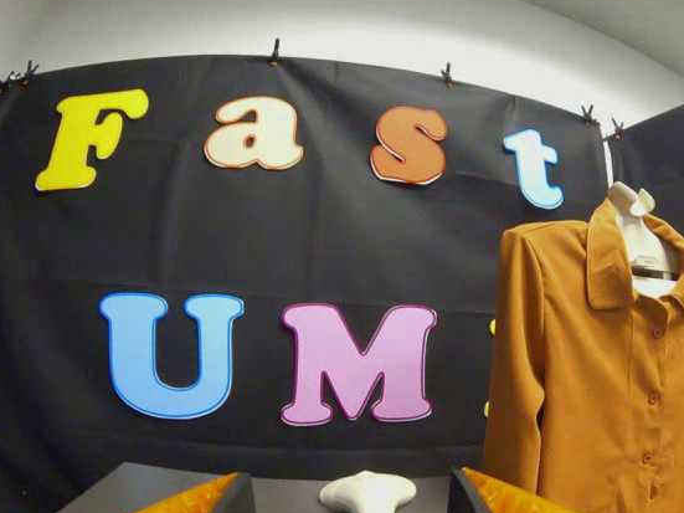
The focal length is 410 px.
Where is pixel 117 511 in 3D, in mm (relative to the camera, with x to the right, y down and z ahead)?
(-299, 361, 363)

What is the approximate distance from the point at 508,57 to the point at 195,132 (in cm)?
119.4

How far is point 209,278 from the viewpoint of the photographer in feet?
3.055

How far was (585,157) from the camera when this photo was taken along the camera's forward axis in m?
1.285

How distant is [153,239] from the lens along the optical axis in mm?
918

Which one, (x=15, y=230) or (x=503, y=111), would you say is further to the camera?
(x=503, y=111)

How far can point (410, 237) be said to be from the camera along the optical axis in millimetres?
1057

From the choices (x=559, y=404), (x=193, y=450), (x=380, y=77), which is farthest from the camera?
(x=380, y=77)

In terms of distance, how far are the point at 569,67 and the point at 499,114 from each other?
0.640 meters

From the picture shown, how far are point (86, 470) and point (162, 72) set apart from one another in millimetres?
1278

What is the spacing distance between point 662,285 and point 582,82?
1.422m

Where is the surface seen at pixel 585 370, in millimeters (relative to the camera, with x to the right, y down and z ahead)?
(303, 153, 421)

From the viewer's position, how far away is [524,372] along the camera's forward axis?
430mm

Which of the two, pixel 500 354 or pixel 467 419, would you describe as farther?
pixel 467 419

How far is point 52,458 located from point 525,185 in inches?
65.59

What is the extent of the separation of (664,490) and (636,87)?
207.0 cm

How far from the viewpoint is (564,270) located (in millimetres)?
460

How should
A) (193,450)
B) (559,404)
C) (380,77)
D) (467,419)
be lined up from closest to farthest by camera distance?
1. (559,404)
2. (193,450)
3. (467,419)
4. (380,77)

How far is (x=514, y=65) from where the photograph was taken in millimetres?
1321

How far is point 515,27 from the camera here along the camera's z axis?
138.7 cm

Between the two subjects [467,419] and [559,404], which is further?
[467,419]

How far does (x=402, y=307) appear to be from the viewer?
1007 mm

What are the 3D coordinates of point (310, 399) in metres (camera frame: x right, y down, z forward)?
(-0.077, 0.390, 0.918)
